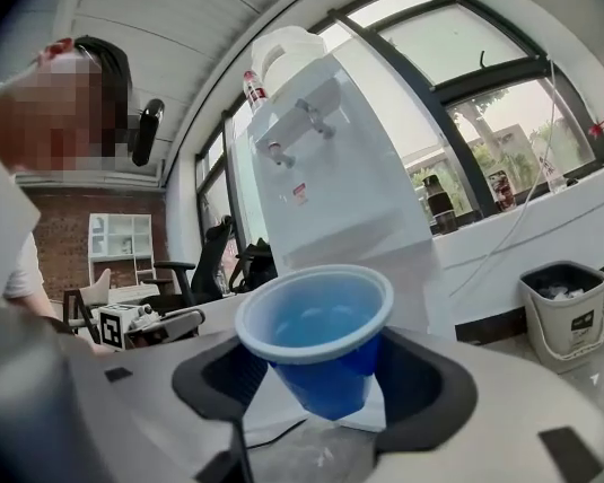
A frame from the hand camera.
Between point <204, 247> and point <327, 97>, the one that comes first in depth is point <327, 97>.
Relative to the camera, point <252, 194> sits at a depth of 152 centimeters.
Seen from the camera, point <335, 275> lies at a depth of 10 centimeters.
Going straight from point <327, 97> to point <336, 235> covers 27 centimeters.
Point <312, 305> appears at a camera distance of 10 centimeters.
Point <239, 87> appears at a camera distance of 155 centimeters.
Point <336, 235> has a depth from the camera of 23 centimeters.
